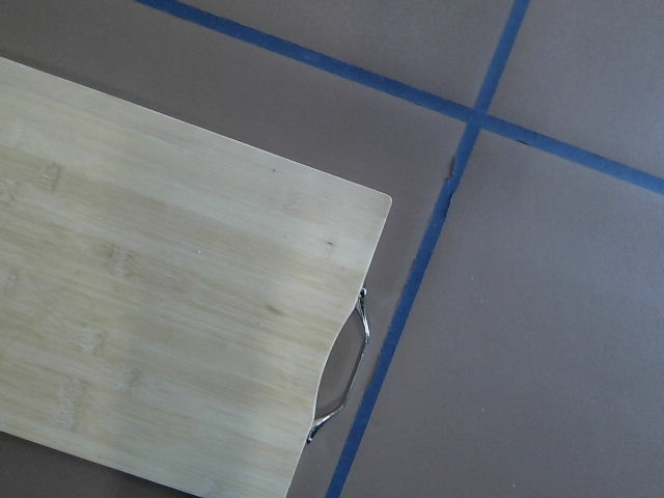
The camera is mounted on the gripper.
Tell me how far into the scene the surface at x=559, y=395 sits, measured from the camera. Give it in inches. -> About 13.7 inches
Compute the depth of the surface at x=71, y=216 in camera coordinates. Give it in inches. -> About 12.6 inches
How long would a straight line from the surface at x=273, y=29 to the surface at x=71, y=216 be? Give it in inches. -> About 7.3 inches
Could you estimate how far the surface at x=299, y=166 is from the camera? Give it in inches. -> About 12.8 inches
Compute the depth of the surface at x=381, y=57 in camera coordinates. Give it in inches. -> About 13.0 inches
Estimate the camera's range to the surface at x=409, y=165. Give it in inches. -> About 13.2 inches
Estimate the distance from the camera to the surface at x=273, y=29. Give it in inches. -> About 12.9 inches
